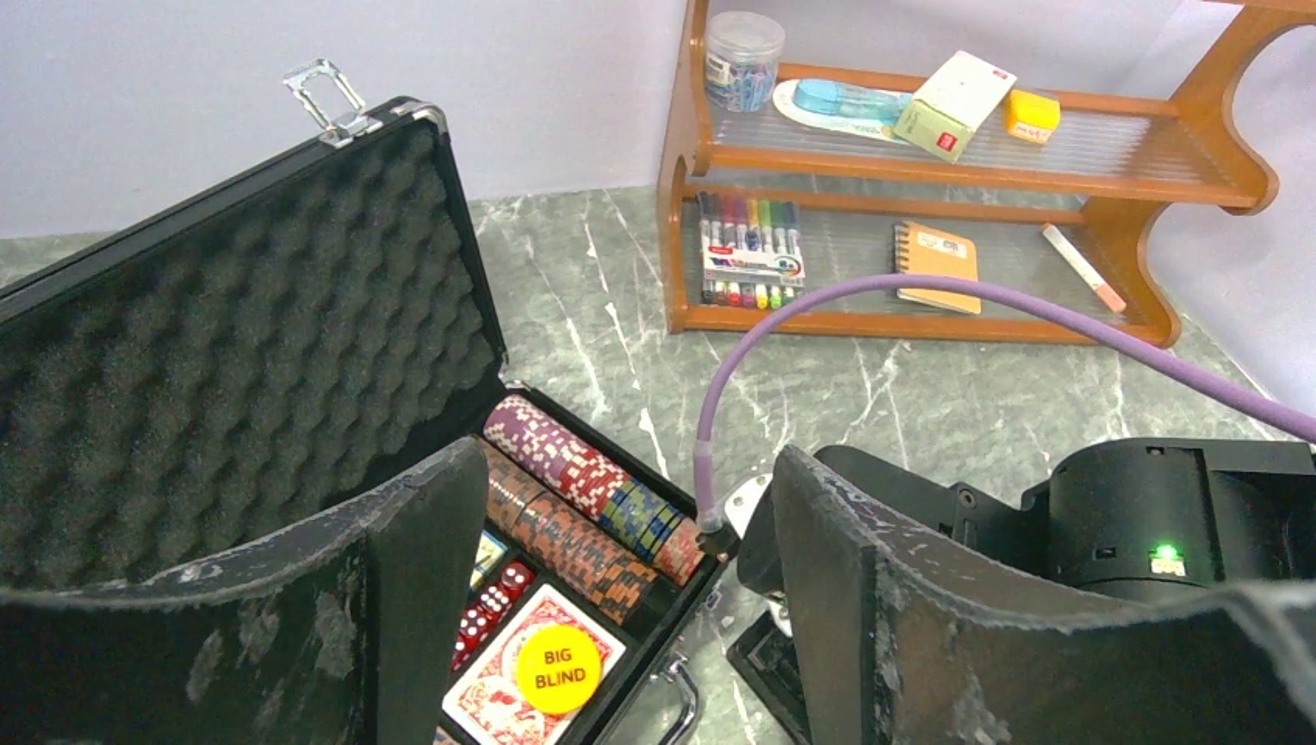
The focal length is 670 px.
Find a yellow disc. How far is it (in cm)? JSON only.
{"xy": [559, 663], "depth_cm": 38.8}
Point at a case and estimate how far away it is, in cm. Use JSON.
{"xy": [253, 353], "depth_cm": 33.8}
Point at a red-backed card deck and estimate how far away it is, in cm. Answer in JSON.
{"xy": [486, 706], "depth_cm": 37.7}
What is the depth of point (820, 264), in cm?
66.4
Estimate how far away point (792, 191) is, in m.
0.694
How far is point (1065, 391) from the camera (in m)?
0.610
